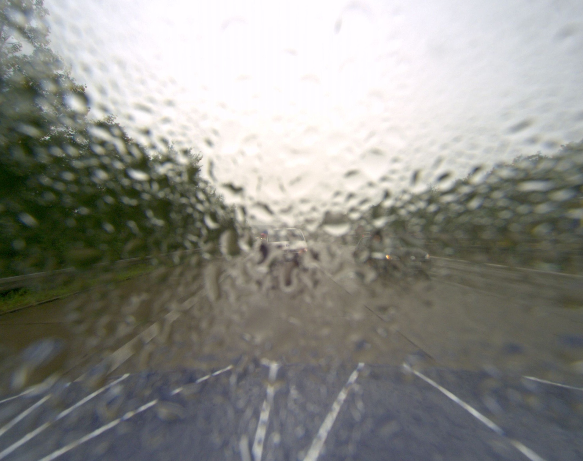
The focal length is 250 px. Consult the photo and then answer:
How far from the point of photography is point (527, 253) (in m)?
11.3

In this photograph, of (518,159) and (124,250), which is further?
(518,159)

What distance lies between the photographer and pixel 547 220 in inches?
1305

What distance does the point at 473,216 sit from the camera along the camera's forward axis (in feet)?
157

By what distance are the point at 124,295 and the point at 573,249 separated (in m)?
16.6

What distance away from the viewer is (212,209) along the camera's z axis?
122ft

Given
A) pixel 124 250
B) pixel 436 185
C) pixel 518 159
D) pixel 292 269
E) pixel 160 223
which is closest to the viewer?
pixel 292 269

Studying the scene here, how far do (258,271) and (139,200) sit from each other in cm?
1195

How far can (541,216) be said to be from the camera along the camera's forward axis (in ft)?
117

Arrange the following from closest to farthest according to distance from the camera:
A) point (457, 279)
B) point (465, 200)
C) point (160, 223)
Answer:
point (457, 279) → point (160, 223) → point (465, 200)

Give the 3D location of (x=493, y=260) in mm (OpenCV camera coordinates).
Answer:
(9967, 1506, 13057)

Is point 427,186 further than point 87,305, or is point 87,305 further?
point 427,186

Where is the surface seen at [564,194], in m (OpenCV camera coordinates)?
(36.48, -4.72, 36.22)

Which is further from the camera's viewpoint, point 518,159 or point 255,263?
point 518,159

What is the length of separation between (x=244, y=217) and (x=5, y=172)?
2676 inches

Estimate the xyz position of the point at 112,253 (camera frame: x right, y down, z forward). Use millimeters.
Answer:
(-10964, 1437, 14590)

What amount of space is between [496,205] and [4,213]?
199 ft

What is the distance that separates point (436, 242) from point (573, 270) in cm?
866

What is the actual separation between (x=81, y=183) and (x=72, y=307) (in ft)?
36.5

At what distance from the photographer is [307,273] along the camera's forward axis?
1100cm

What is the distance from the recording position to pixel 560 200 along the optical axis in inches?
1340

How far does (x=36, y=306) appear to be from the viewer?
5731 millimetres

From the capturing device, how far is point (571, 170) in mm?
36834
